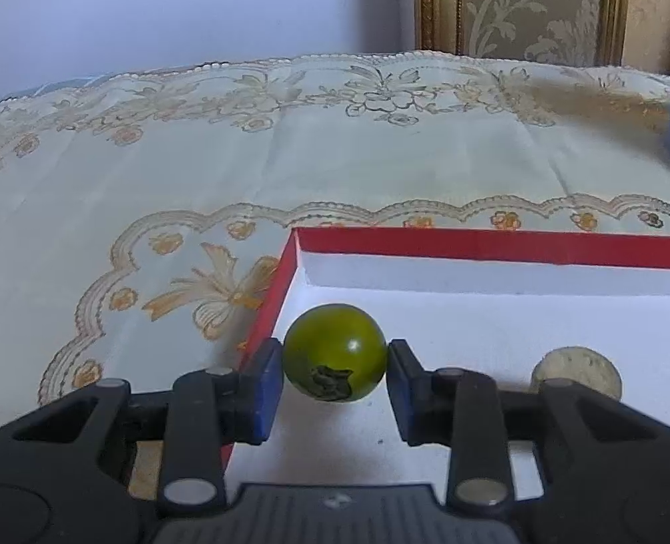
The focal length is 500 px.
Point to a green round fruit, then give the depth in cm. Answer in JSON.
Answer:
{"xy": [336, 361], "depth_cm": 13.7}

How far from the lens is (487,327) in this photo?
0.22 m

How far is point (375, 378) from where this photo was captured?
0.14 meters

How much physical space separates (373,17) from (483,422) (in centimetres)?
82.2

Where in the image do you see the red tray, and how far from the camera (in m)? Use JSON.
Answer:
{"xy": [551, 249], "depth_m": 0.217}

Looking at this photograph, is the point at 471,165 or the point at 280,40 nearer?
the point at 471,165

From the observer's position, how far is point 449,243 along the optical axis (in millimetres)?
224

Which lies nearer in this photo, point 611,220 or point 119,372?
point 119,372

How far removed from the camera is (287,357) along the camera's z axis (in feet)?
0.47

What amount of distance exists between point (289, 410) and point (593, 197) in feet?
0.78

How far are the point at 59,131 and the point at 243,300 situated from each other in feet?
1.08

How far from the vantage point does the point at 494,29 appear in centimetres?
71.2

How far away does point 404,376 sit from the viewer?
0.378 ft

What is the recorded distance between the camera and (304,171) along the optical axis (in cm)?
33.4

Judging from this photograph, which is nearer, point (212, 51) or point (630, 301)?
point (630, 301)

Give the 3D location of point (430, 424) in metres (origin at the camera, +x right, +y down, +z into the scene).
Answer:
(0.020, 0.032, 0.101)

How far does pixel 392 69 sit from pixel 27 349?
419mm

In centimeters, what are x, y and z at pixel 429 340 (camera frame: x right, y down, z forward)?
(4.1, 3.0, 21.6)

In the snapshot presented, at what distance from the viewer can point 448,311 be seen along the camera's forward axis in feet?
0.74
